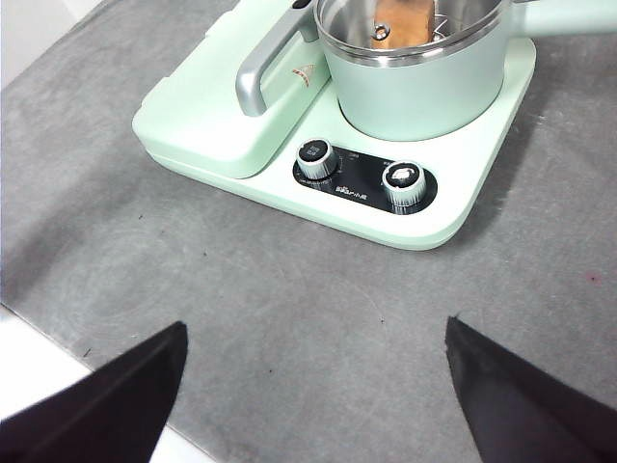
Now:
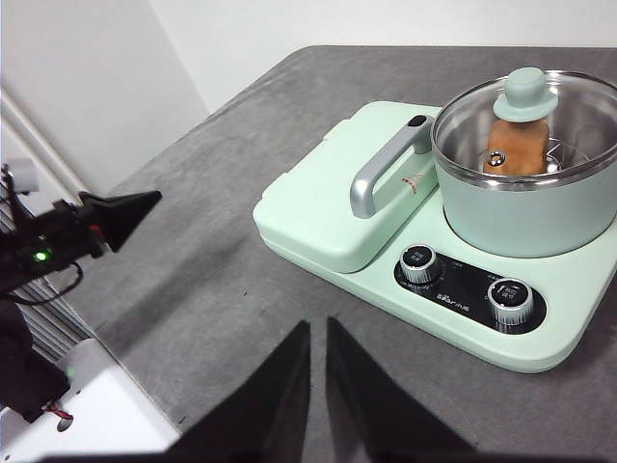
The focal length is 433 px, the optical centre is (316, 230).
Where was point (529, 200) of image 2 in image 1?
[417, 74]
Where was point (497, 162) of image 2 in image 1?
[383, 36]
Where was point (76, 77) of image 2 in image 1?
out of view
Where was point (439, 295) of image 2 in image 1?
[337, 188]
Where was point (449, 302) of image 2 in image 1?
[348, 193]
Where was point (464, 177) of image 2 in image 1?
[353, 58]
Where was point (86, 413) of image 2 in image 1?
out of view
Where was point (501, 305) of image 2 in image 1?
[396, 187]
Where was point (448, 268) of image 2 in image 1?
[346, 160]
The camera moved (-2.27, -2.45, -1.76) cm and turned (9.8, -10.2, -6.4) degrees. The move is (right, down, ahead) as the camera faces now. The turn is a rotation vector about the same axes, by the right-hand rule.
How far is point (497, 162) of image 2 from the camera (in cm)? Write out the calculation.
Same point in image 1: (383, 36)
Lens distortion: small
Without the rotation = (383, 36) rotated by (-9.8, 10.2, 6.4) degrees = (476, 125)
Parallax in y = 125 - 162 = -37 px
Pixels from centre = 125 - 230 = -105 px
Depth = (focal length * move down - pixels from centre * move ahead) / parallax = (433 * (-2.45) - (-105) * (-1.76)) / (-37) = (-1060.85 - 184.8) / (-37) = -1245.65 / (-37) = 33.7 cm
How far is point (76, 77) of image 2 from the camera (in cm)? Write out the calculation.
Same point in image 1: out of view, so can't triangulate
Depth by eye ≈ 127.4 cm
